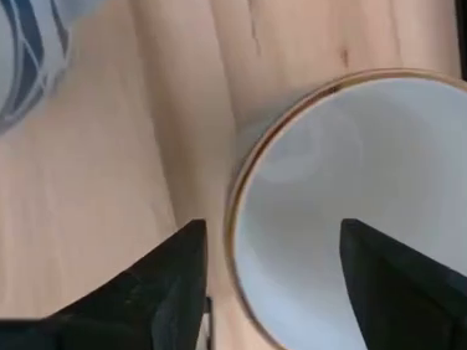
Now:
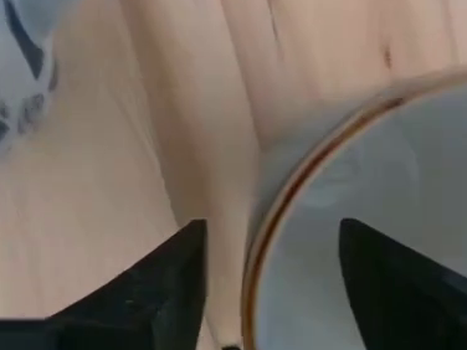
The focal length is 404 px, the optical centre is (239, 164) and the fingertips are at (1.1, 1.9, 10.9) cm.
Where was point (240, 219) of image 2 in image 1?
[219, 189]
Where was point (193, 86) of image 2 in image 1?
[182, 70]
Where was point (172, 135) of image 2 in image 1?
[164, 111]
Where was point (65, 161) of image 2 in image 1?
[75, 128]
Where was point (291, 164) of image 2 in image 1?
[258, 135]
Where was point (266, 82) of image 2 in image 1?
[244, 72]
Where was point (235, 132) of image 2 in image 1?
[217, 113]
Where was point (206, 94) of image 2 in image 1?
[194, 78]
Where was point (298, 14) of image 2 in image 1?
[273, 15]
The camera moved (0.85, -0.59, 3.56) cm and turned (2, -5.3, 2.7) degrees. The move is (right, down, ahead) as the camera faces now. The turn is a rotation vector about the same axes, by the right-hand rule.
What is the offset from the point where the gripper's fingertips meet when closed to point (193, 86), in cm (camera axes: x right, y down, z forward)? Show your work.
In image 1: (182, 70)
Lens distortion: small
Corrected for the turn = (182, 70) rotated by (-2, 5.3, -2.7) degrees = (216, 87)
Shift in x = 216 − 193 = 23 px
Pixels from centre = 216 − 239 = -23 px
Depth = (focal length × move right − pixels from centre × move ahead) / shift = (404 × 0.85 − (-23) × 3.56) / 23 = (343.4 − (-81.88)) / 23 = 425.28 / 23 = 18.5 cm
Right of the camera = (x − centre x) × depth / focal length = (193 − 239) × 18.5 / 404 = -2.1 cm
Down from the camera = (y − centre y) × depth / focal length = (86 − 164) × 18.5 / 404 = -3.6 cm
Offset = (right, down, depth) − fingertips = (-2.1, -3.6, 18.5) − (1.1, 1.9, 10.9) = (-3.2, -5.5, 7.6) cm
Is that point where the fingertips would close? no
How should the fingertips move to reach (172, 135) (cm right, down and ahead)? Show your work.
In image 1: (164, 111)
Lens distortion: small
Corrected for the turn = (164, 111) rotated by (-2, 5.3, -2.7) degrees = (200, 129)
Shift in x = 200 − 172 = 28 px
Pixels from centre = 200 − 239 = -39 px
Depth = (focal length × move right − pixels from centre × move ahead) / shift = (404 × 0.85 − (-39) × 3.56) / 28 = (343.4 − (-138.84)) / 28 = 482.24 / 28 = 17.2 cm
Right of the camera = (x − centre x) × depth / focal length = (172 − 239) × 17.2 / 404 = -2.9 cm
Down from the camera = (y − centre y) × depth / focal length = (135 − 164) × 17.2 / 404 = -1.2 cm
Offset = (right, down, depth) − fingertips = (-2.9, -1.2, 17.2) − (1.1, 1.9, 10.9) = (-4.0, -3.1, 6.3) cm
Is that point where the fingertips would close? no
